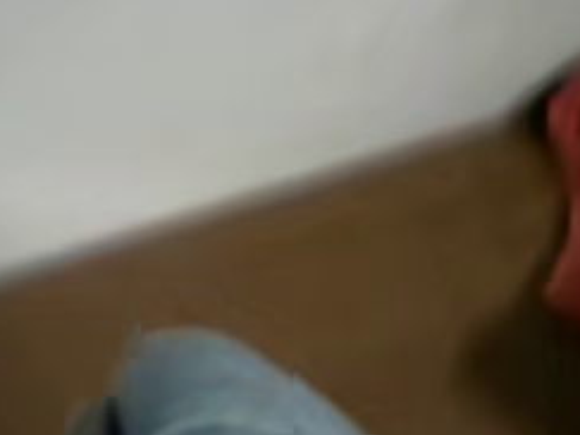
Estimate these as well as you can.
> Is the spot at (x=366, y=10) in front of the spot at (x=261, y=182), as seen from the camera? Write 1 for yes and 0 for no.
1
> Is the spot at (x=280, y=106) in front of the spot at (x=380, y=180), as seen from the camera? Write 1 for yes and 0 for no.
1
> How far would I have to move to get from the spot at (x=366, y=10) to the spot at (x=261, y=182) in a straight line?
0.168 m
